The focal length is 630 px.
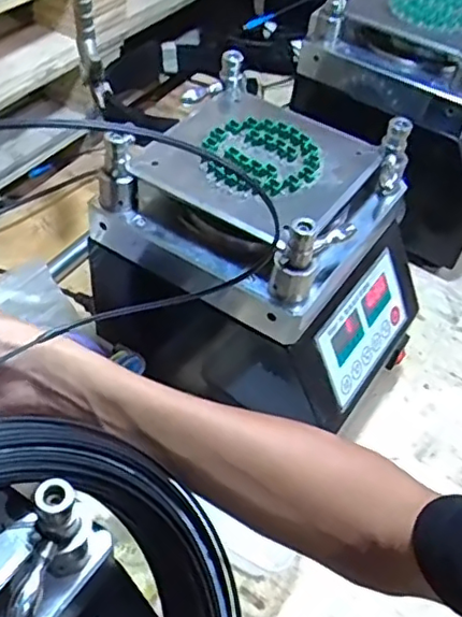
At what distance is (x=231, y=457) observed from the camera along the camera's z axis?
1.298ft

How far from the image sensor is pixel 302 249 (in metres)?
0.481

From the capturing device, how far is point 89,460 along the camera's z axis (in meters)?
0.341

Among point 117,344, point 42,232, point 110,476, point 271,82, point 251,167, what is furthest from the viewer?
point 271,82

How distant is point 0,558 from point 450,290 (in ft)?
2.398

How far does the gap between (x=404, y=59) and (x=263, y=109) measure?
10.12 inches

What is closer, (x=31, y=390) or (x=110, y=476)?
(x=110, y=476)

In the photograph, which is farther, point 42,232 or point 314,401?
point 42,232

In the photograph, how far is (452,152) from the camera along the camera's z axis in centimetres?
77.8

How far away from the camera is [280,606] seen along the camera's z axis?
0.573 meters

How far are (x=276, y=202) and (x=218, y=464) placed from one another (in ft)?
0.783

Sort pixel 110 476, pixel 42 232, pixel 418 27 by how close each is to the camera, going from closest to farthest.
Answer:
pixel 110 476 → pixel 418 27 → pixel 42 232

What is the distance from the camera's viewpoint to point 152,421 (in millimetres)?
402

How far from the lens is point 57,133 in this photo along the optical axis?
1058 millimetres

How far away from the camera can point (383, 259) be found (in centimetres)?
63.6

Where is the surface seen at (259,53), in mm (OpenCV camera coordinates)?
(48, -444, 1156)

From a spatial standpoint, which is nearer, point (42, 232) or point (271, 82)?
point (42, 232)

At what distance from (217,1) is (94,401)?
3.258ft

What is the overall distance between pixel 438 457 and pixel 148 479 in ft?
1.444

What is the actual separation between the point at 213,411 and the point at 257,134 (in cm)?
28.6

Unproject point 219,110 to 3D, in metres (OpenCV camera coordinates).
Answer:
(-0.012, -0.196, 0.651)

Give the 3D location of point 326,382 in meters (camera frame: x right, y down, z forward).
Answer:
(0.085, 0.067, 0.574)

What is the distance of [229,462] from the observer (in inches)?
15.58
